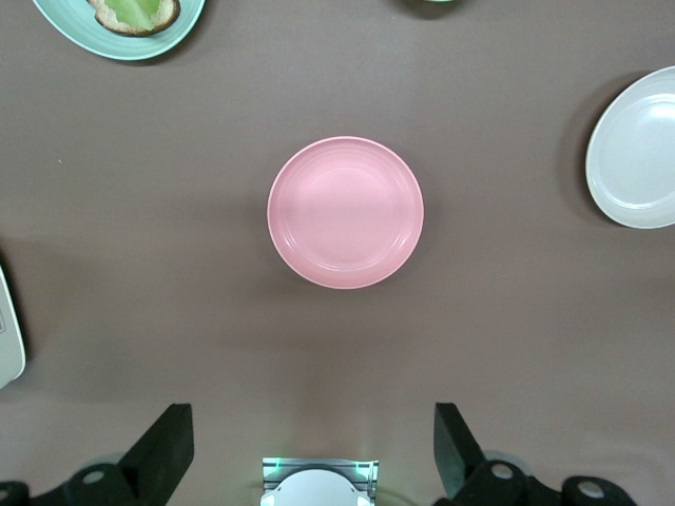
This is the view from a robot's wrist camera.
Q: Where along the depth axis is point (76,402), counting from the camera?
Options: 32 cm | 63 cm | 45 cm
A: 63 cm
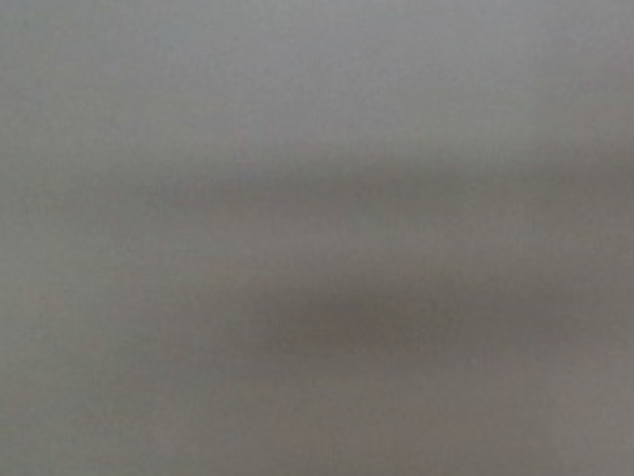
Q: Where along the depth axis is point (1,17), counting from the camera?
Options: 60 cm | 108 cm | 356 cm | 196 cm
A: 60 cm
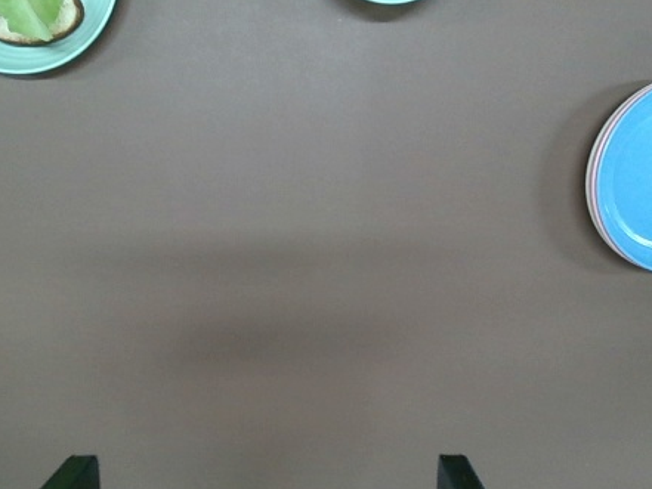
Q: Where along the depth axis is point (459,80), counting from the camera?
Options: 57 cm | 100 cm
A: 57 cm
